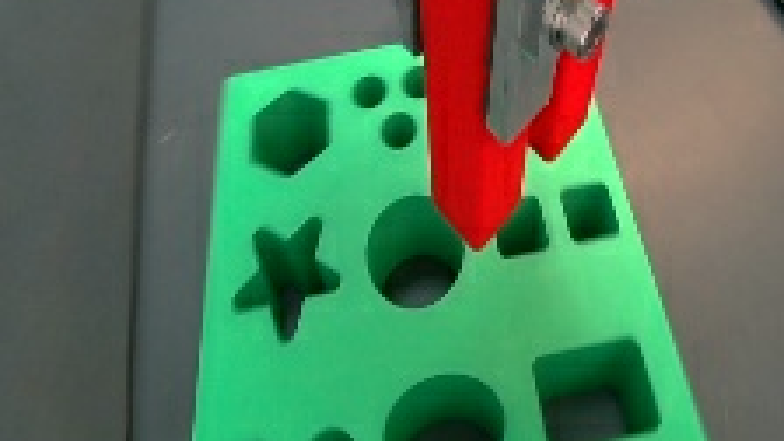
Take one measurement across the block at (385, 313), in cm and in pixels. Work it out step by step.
Actual span ≈ 22.5 cm
Opposite edges: (201, 356), (641, 255)
Apparent span = √((641 − 201)² + (356 − 255)²) = 451 px
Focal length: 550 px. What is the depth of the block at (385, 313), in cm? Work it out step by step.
Distance = focal length × actual span ÷ apparent span = 550 × 22.5 ÷ 451 = 27.4 cm
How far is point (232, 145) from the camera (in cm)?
33.1
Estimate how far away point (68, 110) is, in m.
0.361
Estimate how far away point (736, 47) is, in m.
0.415
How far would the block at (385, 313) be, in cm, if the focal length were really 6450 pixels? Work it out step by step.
Distance = focal length × actual span ÷ apparent span = 6450 × 22.5 ÷ 451 = 321.8 cm
